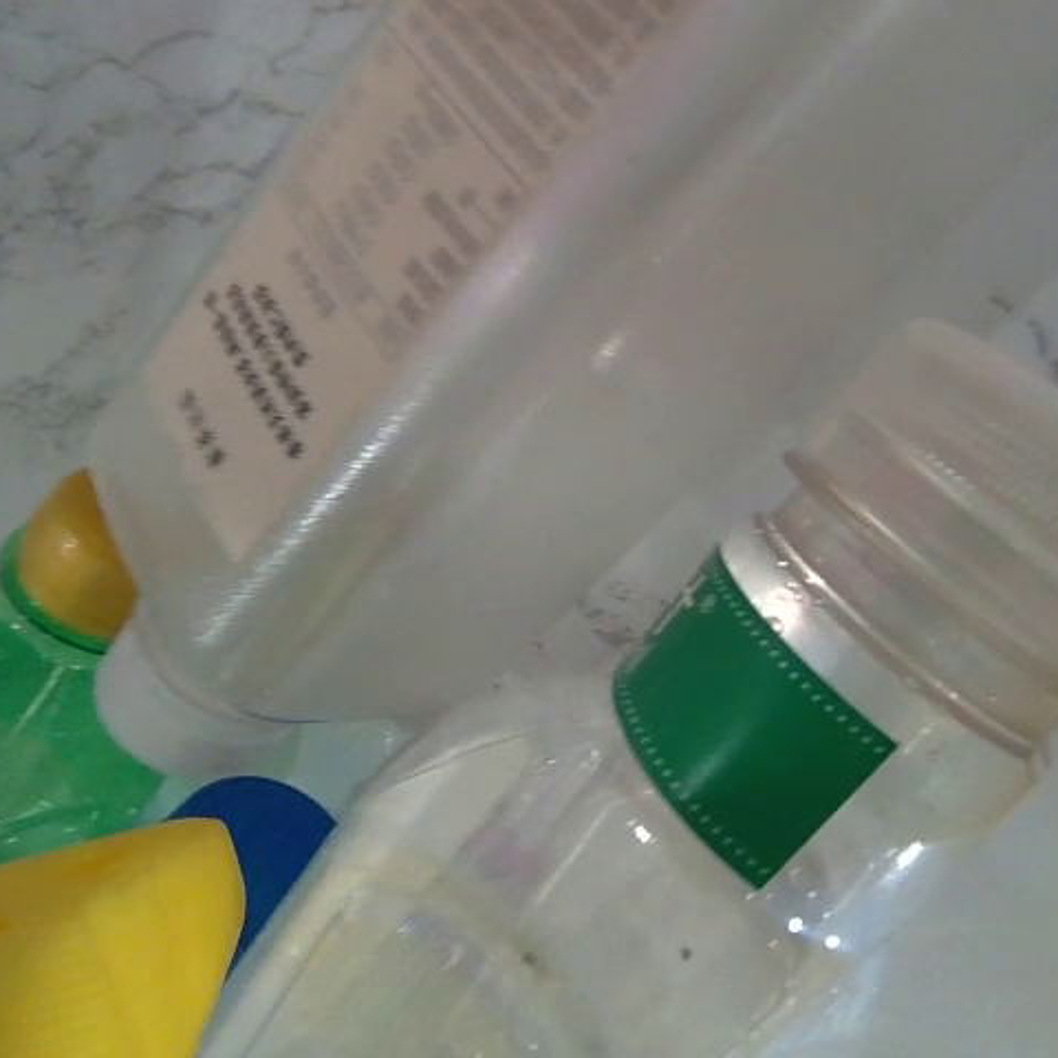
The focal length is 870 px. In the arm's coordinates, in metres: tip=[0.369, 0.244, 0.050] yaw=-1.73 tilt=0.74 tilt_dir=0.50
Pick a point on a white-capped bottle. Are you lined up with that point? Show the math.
White-capped bottle: pixel (644, 860)
Spot straight below the gripper: (666, 871)
Error right in the image: about 0.006 m, ignoring height (the point only appears left of the landing spot because of the viewpoint)
Error up in the image: about 0.004 m
Image right, in the arm's axes = (cos(yaw), sin(yaw)) = (cos(-1.73), sin(-1.73)) = (-0.159, -0.987)
Image up, in the arm's axes = (-sin(yaw), cos(yaw)) = (0.987, -0.159)
Move = error right * image right + error up * image up = 0.006 * (-0.159, -0.987) + 0.004 * (0.987, -0.159) = (0.003, -0.007) m
New position = tip + move = (0.369, 0.244) + (0.003, -0.007) = (0.372, 0.237) m
Distance to move = sqrt(0.003^2 + (-0.007)^2) = 0.008 m
Lined up (within 0.02 m)? 0.008 < 0.02, so yes
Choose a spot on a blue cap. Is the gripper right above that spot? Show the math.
Blue cap: pixel (276, 825)
Spot straight below the gripper: (666, 871)
Error right in the image: about -0.074 m
Error up in the image: about -0.004 m
Image right, in the arm's axes = (cos(yaw), sin(yaw)) = (cos(-1.73), sin(-1.73)) = (-0.159, -0.987)
Image up, in the arm's axes = (-sin(yaw), cos(yaw)) = (0.987, -0.159)
Move = error right * image right + error up * image up = -0.074 * (-0.159, -0.987) + (-0.004) * (0.987, -0.159) = (0.008, 0.074) m
New position = tip + move = (0.369, 0.244) + (0.008, 0.074) = (0.377, 0.318) m
Distance to move = sqrt(0.008^2 + 0.074^2) = 0.074 m
Lined up (within 0.02 m)? 0.074 >= 0.02, so no
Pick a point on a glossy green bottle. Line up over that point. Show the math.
Glossy green bottle: pixel (47, 783)
Spot straight below the gripper: (666, 871)
Error right in the image: about -0.121 m
Error up in the image: about 0.000 m
Image right, in the arm's axes = (cos(yaw), sin(yaw)) = (cos(-1.73), sin(-1.73)) = (-0.159, -0.987)
Image up, in the arm's axes = (-sin(yaw), cos(yaw)) = (0.987, -0.159)
Move = error right * image right + error up * image up = -0.121 * (-0.159, -0.987) + 0.000 * (0.987, -0.159) = (0.019, 0.119) m
New position = tip + move = (0.369, 0.244) + (0.019, 0.119) = (0.388, 0.363) m
Distance to move = sqrt(0.019^2 + 0.119^2) = 0.121 m
Lined up before the move (within 0.02 m)? 0.121 >= 0.02, so no
